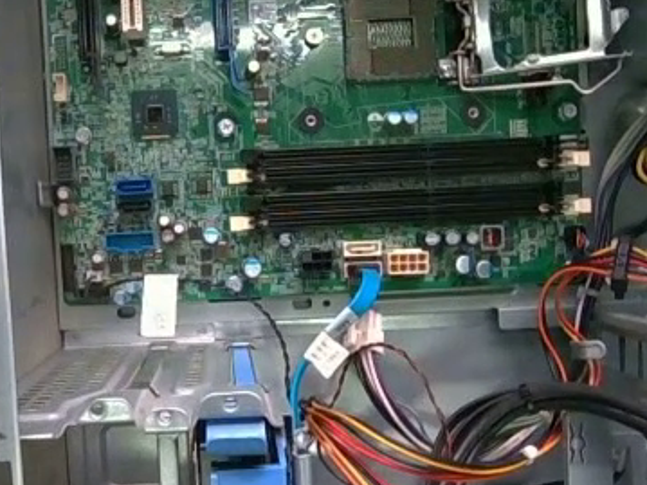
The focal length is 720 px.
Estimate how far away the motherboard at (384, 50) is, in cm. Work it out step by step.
True size ≈ 24.2 cm
Endpoints: (48, 61), (578, 44)
Size in pixels = √((578 - 48)² + (61 - 44)²) = 530 px
Distance from the camera = focal length · true size / size in pixels = 720 · 24.2 / 530 = 32.9 cm
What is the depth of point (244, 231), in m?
0.331
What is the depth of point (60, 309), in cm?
33.6
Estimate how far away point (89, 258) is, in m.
0.332
